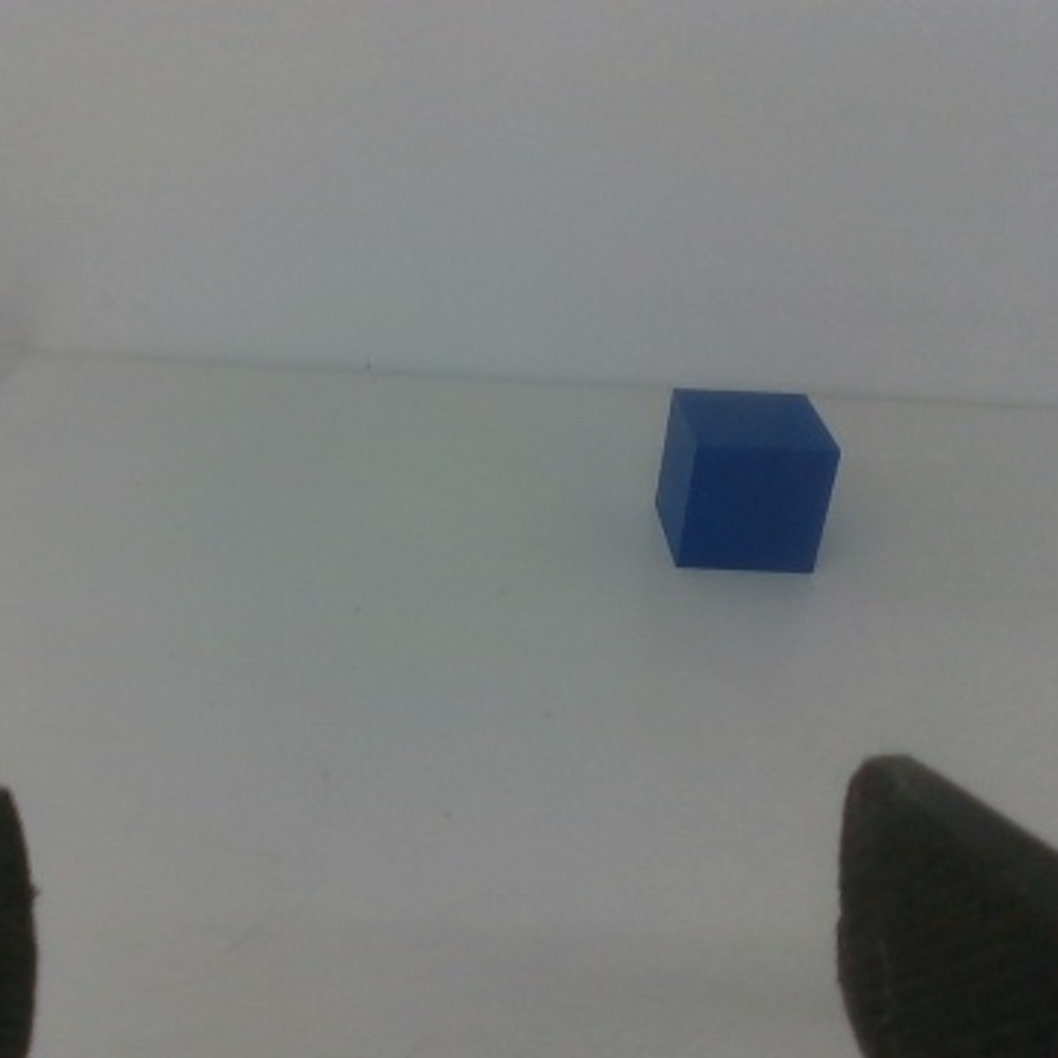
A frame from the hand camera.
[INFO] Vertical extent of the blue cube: 52 mm
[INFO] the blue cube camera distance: 469 mm
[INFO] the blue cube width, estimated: 59 mm
